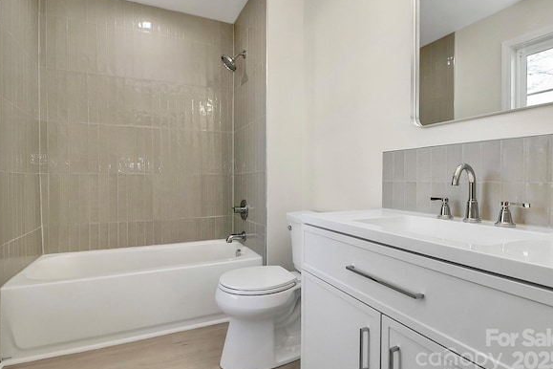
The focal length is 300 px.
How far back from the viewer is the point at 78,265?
234 centimetres

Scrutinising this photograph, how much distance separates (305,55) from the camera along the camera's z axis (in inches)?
90.8

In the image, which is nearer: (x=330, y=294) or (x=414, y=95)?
(x=330, y=294)

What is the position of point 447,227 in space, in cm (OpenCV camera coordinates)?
(63, 16, 109)

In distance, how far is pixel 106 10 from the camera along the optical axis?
2482 mm

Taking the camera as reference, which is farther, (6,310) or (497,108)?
(6,310)

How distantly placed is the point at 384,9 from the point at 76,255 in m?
2.69

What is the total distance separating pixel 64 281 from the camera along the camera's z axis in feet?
5.93

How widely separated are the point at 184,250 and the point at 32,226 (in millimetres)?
1081

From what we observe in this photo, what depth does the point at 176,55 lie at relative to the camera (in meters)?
2.71

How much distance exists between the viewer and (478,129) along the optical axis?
3.69 ft

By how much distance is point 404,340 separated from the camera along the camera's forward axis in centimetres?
80

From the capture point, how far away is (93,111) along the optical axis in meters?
2.47

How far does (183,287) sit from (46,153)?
1.52m

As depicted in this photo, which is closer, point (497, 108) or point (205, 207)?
point (497, 108)

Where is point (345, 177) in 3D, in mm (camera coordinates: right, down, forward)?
(429, -45, 1862)

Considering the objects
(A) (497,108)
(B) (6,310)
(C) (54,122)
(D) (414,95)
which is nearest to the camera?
(A) (497,108)

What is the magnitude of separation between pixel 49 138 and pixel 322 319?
2450 millimetres

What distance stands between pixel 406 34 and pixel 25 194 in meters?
2.51

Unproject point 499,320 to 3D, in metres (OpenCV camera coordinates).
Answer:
(0.44, 0.27, 0.58)

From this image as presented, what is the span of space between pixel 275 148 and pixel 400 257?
61.2 inches

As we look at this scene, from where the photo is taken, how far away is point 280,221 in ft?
7.41

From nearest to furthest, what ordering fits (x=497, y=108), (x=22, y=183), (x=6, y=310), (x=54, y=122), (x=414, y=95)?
(x=497, y=108)
(x=414, y=95)
(x=6, y=310)
(x=22, y=183)
(x=54, y=122)
